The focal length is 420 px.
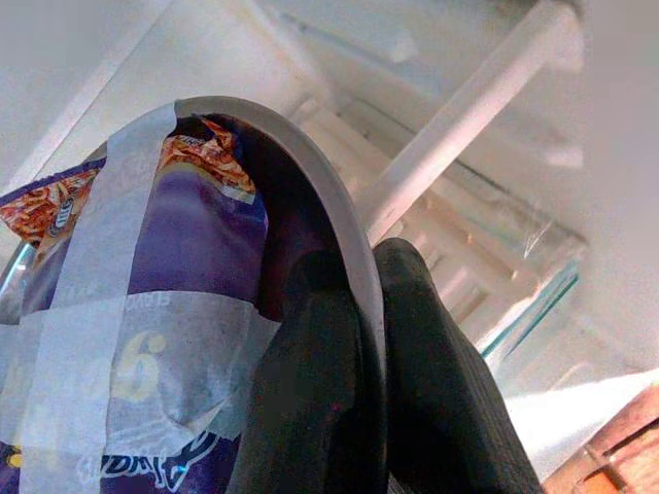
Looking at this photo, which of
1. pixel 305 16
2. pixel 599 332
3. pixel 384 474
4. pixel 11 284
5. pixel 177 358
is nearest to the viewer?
pixel 384 474

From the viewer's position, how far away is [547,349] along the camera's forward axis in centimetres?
37.8

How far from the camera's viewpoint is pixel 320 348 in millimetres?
62

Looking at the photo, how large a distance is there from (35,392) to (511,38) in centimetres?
13.8

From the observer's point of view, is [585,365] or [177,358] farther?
[585,365]

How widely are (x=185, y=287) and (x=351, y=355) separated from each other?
0.048 m

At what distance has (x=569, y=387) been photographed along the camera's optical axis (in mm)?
376

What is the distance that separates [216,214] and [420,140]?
53 mm

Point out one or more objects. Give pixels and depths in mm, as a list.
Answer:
- snack packet [195,237]: 99 mm

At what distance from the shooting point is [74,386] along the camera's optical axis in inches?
3.56

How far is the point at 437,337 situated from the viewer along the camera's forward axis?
63mm

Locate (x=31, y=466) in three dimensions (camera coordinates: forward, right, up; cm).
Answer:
(9.2, -6.7, -5.1)

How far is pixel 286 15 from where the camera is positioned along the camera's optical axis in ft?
0.909

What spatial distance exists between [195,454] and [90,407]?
2.5cm

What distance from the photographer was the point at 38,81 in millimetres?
239

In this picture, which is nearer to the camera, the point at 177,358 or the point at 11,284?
the point at 177,358

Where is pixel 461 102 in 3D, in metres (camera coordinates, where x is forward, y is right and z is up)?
(0.093, 0.030, 0.031)

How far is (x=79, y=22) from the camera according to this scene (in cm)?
23.3
